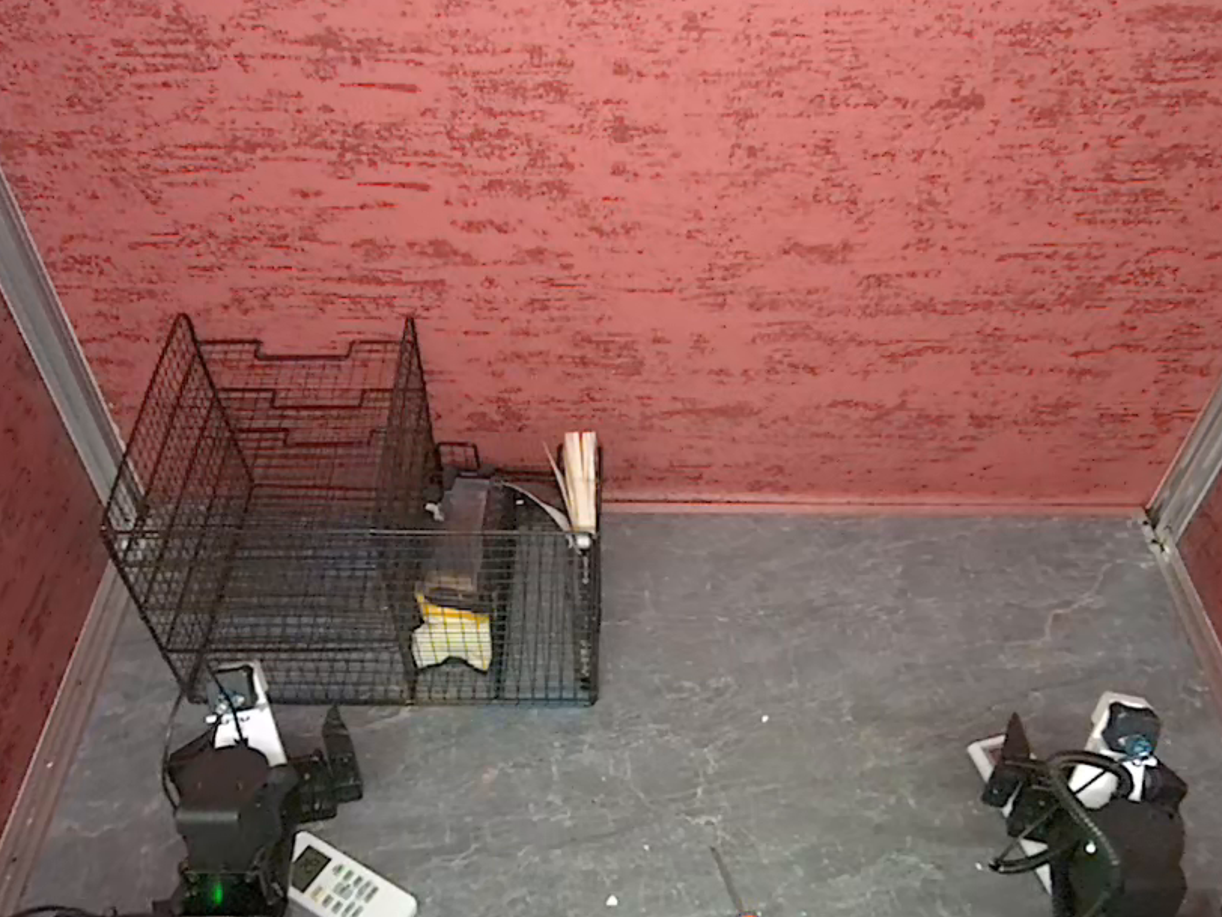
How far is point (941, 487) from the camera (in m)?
1.25
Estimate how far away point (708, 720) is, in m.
1.07
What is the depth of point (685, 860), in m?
0.96
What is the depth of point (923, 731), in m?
1.07
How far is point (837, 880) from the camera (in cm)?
95.5
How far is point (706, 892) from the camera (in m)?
0.95
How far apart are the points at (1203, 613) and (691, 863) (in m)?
0.69
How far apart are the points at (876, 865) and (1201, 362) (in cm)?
63.1
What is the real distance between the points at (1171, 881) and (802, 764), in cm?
37.9
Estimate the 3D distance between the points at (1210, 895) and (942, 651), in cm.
32.4
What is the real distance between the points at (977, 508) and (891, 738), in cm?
37.2
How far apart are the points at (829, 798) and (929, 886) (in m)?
0.12
